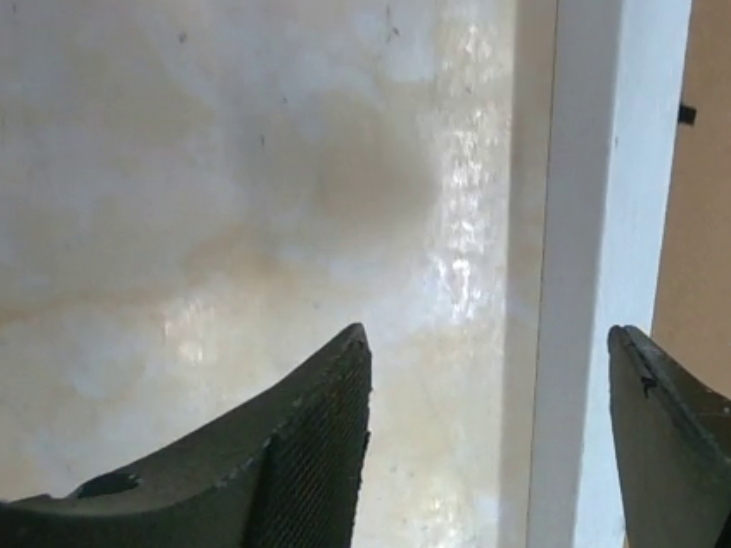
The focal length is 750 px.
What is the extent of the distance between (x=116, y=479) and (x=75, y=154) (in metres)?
0.087

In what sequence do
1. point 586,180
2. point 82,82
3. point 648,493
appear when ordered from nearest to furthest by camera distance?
point 648,493 → point 82,82 → point 586,180

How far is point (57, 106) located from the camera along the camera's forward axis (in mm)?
147

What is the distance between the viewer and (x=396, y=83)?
162 mm

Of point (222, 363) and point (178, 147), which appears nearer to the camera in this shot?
point (178, 147)

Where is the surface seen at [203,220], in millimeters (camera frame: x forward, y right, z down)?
(163, -33, -11)

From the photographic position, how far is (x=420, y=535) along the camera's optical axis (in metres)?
0.218

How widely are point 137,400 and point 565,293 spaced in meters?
0.103

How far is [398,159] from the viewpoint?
169 millimetres

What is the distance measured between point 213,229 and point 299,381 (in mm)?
60

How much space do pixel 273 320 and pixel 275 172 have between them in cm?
3.5

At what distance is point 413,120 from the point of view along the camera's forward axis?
16.7 centimetres

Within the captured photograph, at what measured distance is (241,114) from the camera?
0.156m

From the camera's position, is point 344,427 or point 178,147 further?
point 178,147

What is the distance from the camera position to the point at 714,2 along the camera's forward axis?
16.3 centimetres

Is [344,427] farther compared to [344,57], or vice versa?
[344,57]

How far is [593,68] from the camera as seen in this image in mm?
156

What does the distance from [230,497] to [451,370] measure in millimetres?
130

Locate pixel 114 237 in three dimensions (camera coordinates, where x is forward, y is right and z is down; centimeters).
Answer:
(16.0, -4.9, -0.7)

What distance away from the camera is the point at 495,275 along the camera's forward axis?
0.620 ft

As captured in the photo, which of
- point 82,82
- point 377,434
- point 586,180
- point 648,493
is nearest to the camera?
point 648,493

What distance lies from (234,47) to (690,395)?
10.6 cm

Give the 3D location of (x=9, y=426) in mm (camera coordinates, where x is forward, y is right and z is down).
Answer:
(171, -73, 32)
